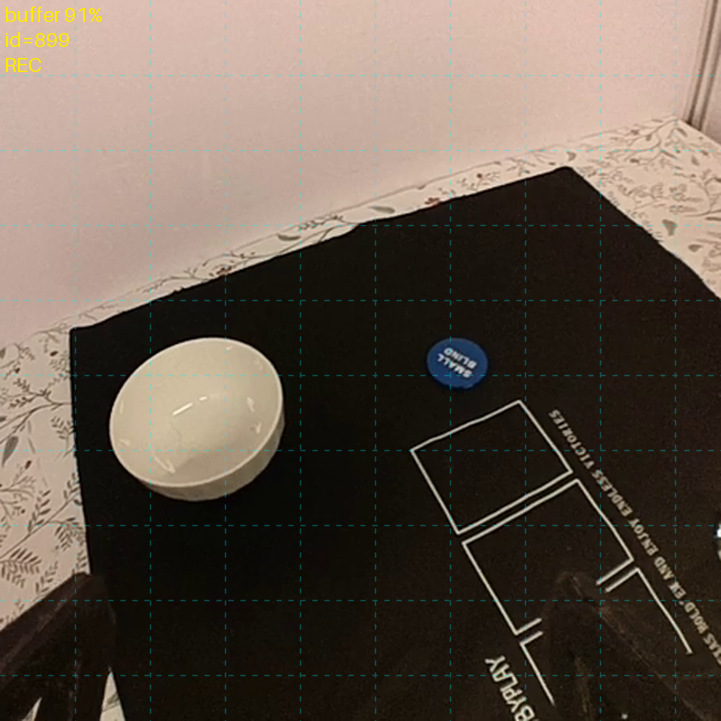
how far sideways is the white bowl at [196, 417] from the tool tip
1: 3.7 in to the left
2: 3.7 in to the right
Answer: 1
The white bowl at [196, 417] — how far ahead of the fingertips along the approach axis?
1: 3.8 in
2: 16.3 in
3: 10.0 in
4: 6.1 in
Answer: 3
